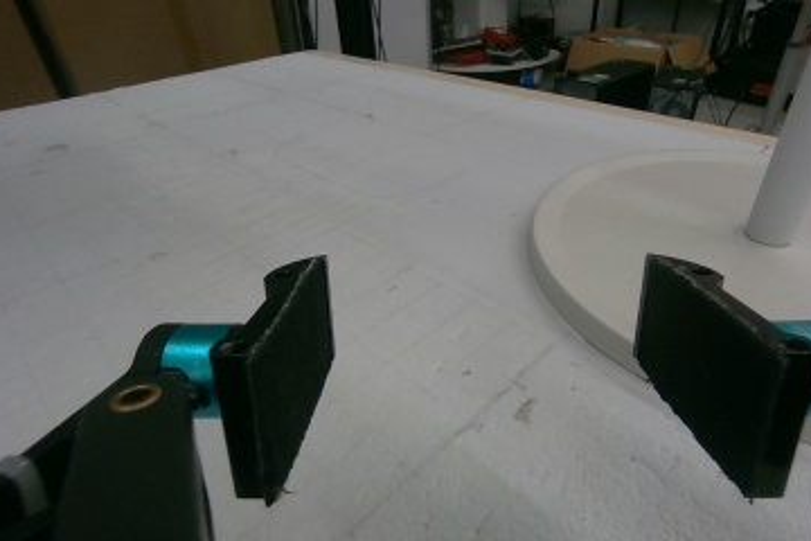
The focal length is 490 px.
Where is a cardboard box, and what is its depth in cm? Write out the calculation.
Pixel: (611, 43)
Endpoints: (571, 50), (703, 50)
Span in pixels = 703 − 571 = 132 px
Physical span ≈ 62.7 cm
Distance = focal length × physical span ÷ span in pixels = 490 × 62.7 ÷ 132 = 232.8 cm
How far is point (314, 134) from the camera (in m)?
0.392
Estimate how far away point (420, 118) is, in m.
0.414
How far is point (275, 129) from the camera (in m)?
0.407
